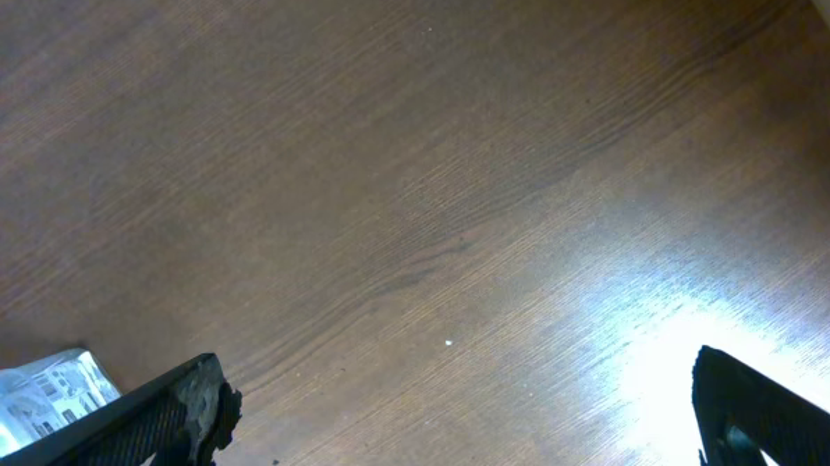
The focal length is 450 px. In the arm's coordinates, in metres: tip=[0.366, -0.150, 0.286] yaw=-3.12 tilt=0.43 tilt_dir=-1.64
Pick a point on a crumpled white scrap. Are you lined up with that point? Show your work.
Crumpled white scrap: pixel (50, 391)
Going straight down, the gripper lands at: (427, 255)
Gap right in the picture ≈ -0.264 m
Gap up in the picture ≈ -0.092 m
Picture right, in the arm's axes = (cos(yaw), sin(yaw)) = (cos(-3.12), sin(-3.12)) = (-1.000, -0.022)
Picture up, in the arm's axes = (-sin(yaw), cos(yaw)) = (0.022, -1.000)
Move = gap right × picture right + gap up × picture up = -0.264 × (-1.000, -0.022) + (-0.092) × (0.022, -1.000) = (0.262, 0.098) m
Target = tip + move = (0.366, -0.150) + (0.262, 0.098) = (0.628, -0.052) m
Length of the move = √(0.262² + 0.098²) = 0.280 m
Lined up (within 0.02 m)? 0.280 ≥ 0.02, so no
